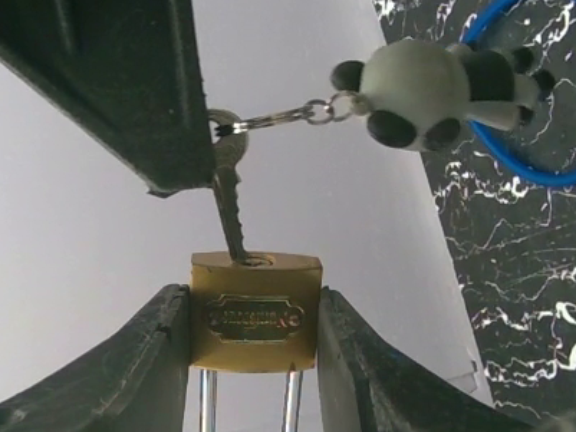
Input: Do you think the spot at pixel (529,356) or the spot at pixel (5,32) is closer to the camera?
A) the spot at pixel (529,356)
B) the spot at pixel (5,32)
Output: B) the spot at pixel (5,32)
Input: What's the distance to the spot at pixel (437,30) from the camera position?
A) 70.1 cm
B) 138.4 cm
C) 273.3 cm
Output: A) 70.1 cm
Input: From the spot at pixel (5,32), how far is the spot at pixel (68,233)?
A) 100.7 cm
B) 62.7 cm
Output: B) 62.7 cm
Input: the depth at the spot at pixel (381,65)?
A) 40.4 cm
B) 23.2 cm
C) 7.7 cm
D) 13.4 cm
Output: D) 13.4 cm
Input: Depth reading at the spot at pixel (361,304)?
A) 306.5 cm
B) 76.2 cm
C) 152.8 cm
D) 614.5 cm
Output: B) 76.2 cm
Input: How far from the camera would you say the spot at pixel (431,304) is?
A) 131.5 cm
B) 78.2 cm
Output: B) 78.2 cm
